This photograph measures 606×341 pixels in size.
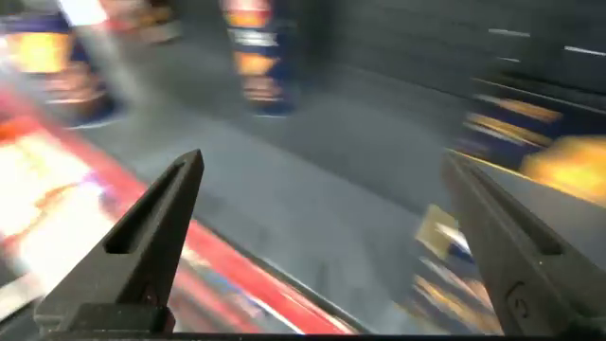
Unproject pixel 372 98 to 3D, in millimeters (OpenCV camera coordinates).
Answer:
(101, -102, 439)

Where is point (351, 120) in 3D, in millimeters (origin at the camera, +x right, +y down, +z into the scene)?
(68, -67, 420)

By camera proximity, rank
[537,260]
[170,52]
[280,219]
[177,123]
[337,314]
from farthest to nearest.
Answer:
[170,52], [177,123], [280,219], [337,314], [537,260]

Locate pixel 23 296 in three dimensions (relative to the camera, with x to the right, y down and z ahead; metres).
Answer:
(-0.370, 0.169, 0.409)

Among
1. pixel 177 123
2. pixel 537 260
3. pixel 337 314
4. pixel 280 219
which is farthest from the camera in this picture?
pixel 177 123

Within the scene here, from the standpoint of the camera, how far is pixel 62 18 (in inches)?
13.66

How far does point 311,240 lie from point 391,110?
0.219m

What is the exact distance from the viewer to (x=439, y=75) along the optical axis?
15.77 inches

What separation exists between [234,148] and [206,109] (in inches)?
3.63

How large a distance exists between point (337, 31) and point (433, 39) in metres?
0.125

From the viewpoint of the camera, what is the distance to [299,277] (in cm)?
29.3

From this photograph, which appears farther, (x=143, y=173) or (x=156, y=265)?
(x=143, y=173)

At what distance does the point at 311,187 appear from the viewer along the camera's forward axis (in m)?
0.359

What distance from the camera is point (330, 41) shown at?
0.439m

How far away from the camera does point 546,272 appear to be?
2.79 inches

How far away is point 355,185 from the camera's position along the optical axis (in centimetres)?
35.8

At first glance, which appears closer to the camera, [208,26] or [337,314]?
[337,314]

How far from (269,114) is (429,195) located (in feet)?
0.773

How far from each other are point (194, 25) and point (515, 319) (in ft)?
2.149

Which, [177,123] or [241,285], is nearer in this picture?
[241,285]

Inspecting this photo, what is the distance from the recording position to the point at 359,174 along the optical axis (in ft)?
1.204

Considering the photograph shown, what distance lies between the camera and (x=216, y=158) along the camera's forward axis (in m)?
0.392

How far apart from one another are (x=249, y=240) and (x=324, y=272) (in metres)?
0.083
